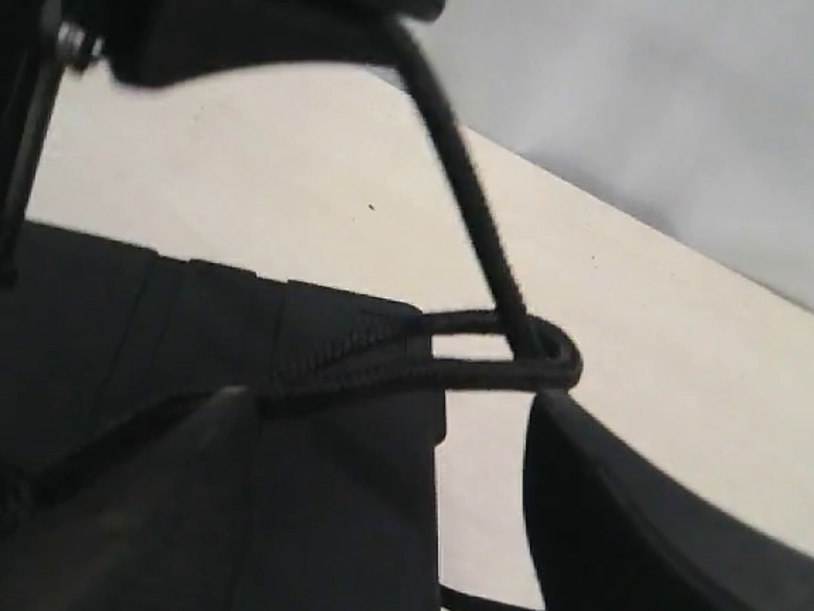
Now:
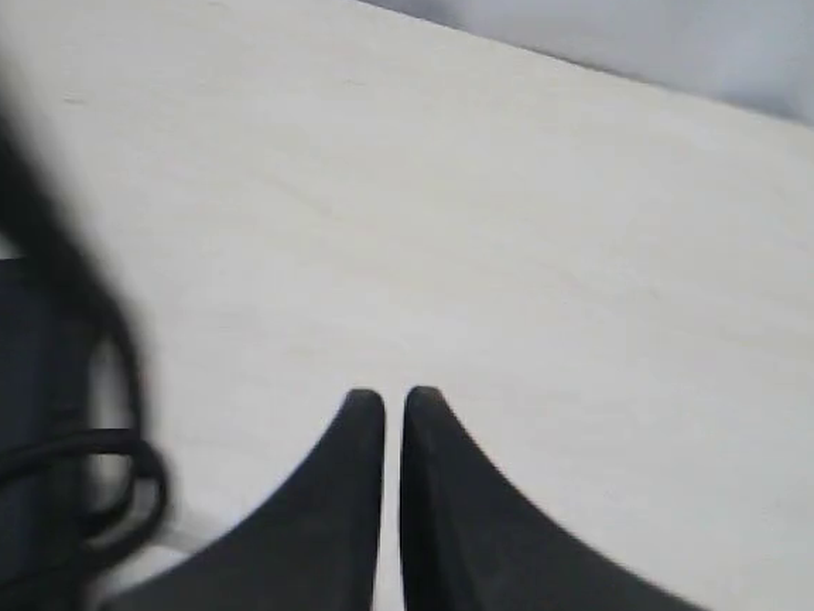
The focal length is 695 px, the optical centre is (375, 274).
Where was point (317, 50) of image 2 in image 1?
[556, 220]
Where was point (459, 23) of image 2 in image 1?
[674, 232]
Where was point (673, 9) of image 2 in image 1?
out of view
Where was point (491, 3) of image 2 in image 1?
[709, 223]
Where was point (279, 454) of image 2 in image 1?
hidden
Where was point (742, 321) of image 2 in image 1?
out of view
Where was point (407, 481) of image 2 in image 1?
on the gripper
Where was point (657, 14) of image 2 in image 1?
out of view
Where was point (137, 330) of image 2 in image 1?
hidden
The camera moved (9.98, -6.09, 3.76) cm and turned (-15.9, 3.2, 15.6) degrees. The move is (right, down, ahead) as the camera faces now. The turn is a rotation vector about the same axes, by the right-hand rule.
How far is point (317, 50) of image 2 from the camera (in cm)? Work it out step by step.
Same point in image 1: (556, 220)
Lens distortion: small
Without the rotation = (556, 220) rotated by (15.9, -3.2, -15.6) degrees = (477, -25)
Parallax in x = 477 - 317 = 160 px
Pixels from centre = 477 - 375 = 102 px
Depth = (focal length · move right - pixels from centre · move ahead) / parallax = (695 · 9.98 - 102 · 3.76) / 160 = (6936.1 - 383.52) / 160 = 6552.58 / 160 = 41.0 cm
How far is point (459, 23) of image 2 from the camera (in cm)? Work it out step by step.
Same point in image 1: (674, 232)
Lens distortion: small
Without the rotation = (674, 232) rotated by (15.9, -3.2, -15.6) degrees = (599, -45)
Parallax in x = 599 - 459 = 140 px
Pixels from centre = 599 - 375 = 224 px
Depth = (focal length · move right - pixels from centre · move ahead) / parallax = (695 · 9.98 - 224 · 3.76) / 140 = (6936.1 - 842.24) / 140 = 6093.86 / 140 = 43.5 cm
